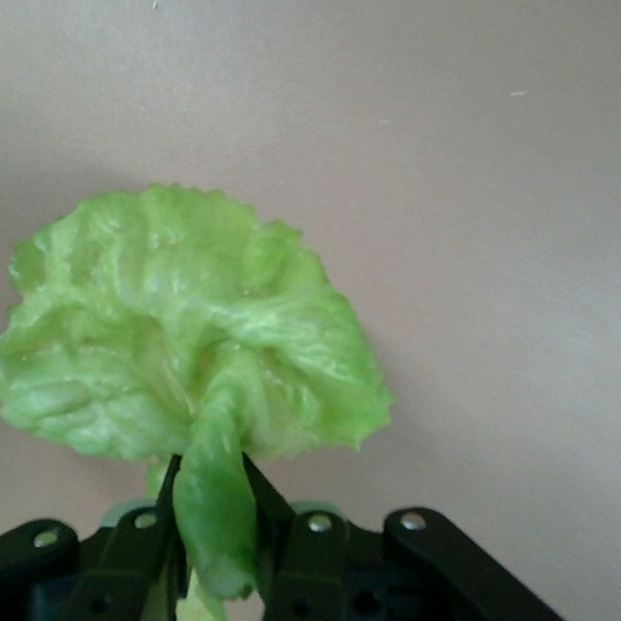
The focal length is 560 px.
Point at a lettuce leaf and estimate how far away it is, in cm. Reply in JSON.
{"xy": [182, 341], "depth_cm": 14.6}
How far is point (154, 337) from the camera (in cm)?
15.0
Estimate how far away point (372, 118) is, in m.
0.24
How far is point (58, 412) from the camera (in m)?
0.14
